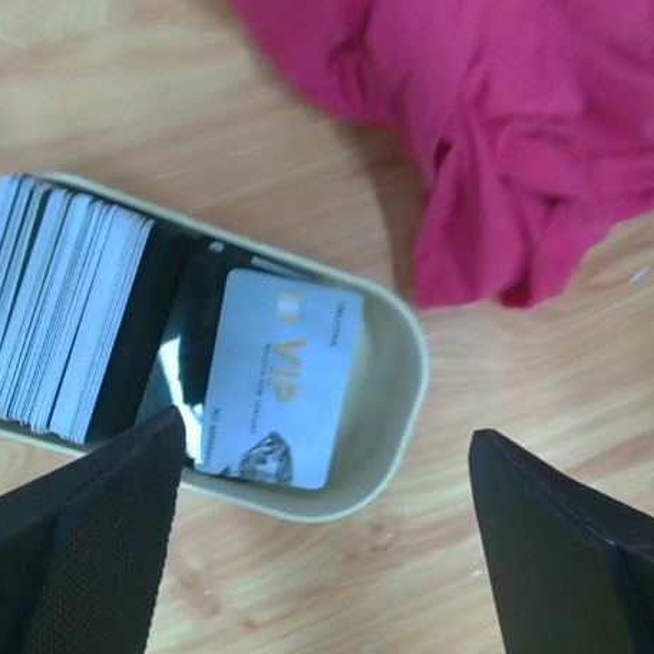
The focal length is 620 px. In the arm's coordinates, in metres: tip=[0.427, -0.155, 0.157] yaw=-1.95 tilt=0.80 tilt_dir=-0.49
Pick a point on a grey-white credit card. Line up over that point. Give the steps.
Grey-white credit card: at (290, 319)
Where the gripper would land: (299, 372)
Error right in the picture: about -0.005 m
Error up in the picture: about 0.023 m
Picture right, in the arm's axes = (cos(yaw), sin(yaw)) = (cos(-1.95), sin(-1.95)) = (-0.370, -0.929)
Picture up, in the arm's axes = (-sin(yaw), cos(yaw)) = (0.929, -0.370)
Move = error right * picture right + error up * picture up = -0.005 * (-0.370, -0.929) + 0.023 * (0.929, -0.370) = (0.023, -0.004) m
New position = tip + move = (0.427, -0.155) + (0.023, -0.004) = (0.450, -0.159) m
Length of the move = sqrt(0.023^2 + (-0.004)^2) = 0.023 m
Lined up before the move (within 0.02 m)? 0.023 >= 0.02, so no
